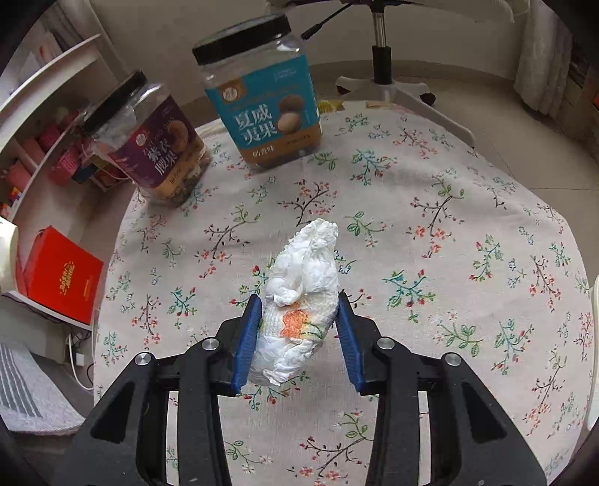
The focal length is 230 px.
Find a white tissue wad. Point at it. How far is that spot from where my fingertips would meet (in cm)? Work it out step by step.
Where the fingertips would meet: pixel (301, 308), depth ≈ 12.9 cm
White tissue wad: pixel (302, 286), depth ≈ 10.4 cm
Forward = object depth - fingertip depth = 10.4 - 12.9 = -2.5 cm
Right of the fingertips ≈ 0.0 cm
Down from the fingertips ≈ -1.8 cm
Total distance = √(forward² + right² + down²) = √((-2.5)² + 0.0² + (-1.8)²) = 3.1 cm
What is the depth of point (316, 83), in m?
0.870
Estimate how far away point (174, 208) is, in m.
0.256
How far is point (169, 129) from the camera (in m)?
0.202
